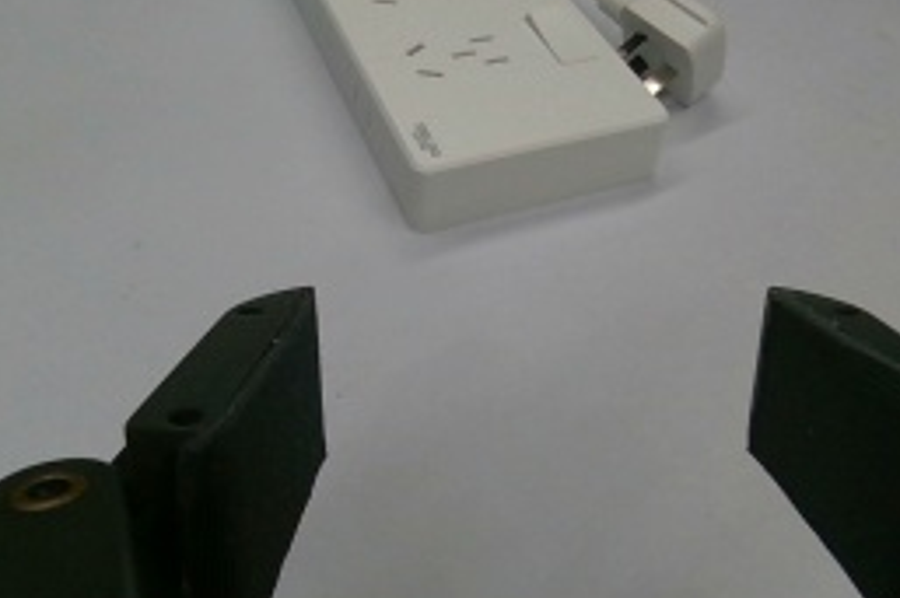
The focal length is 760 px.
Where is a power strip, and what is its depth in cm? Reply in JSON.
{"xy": [509, 117], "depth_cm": 22.8}
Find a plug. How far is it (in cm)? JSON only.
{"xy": [674, 47], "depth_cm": 25.5}
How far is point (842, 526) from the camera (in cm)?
8.9
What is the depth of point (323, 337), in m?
0.204
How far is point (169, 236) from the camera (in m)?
0.221
